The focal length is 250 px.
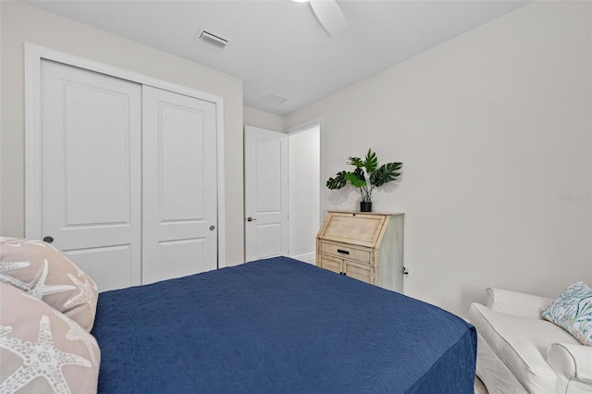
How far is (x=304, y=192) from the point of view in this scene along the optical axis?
4.66 meters

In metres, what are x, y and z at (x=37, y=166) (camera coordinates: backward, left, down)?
(-1.87, 1.95, -0.23)

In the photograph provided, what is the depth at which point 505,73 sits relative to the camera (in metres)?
1.97

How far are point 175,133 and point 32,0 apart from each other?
4.17ft

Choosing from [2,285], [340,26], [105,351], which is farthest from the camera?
[340,26]

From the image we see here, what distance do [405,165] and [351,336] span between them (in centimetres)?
214

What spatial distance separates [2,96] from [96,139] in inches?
22.3

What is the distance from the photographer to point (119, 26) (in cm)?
209

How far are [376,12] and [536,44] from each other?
1.20m

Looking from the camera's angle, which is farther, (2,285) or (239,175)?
(239,175)

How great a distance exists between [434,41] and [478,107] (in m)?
0.76

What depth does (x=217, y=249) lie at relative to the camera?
9.22 feet

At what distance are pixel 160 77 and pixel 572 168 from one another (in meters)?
3.44

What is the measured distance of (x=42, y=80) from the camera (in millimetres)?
1922

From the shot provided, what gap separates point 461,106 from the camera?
7.27 ft

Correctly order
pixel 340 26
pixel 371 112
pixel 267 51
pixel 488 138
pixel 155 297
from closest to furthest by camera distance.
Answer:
pixel 155 297
pixel 340 26
pixel 488 138
pixel 267 51
pixel 371 112

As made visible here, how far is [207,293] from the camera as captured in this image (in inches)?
50.0

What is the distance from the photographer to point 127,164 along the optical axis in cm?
228

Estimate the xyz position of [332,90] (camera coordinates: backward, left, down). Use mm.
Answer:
(-3297, -485, -1419)

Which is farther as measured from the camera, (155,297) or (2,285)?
(155,297)

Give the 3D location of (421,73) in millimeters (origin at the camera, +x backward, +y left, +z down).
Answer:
(-2488, -1257, -1238)

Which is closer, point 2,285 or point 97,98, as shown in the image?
point 2,285

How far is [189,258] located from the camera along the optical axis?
2621 mm
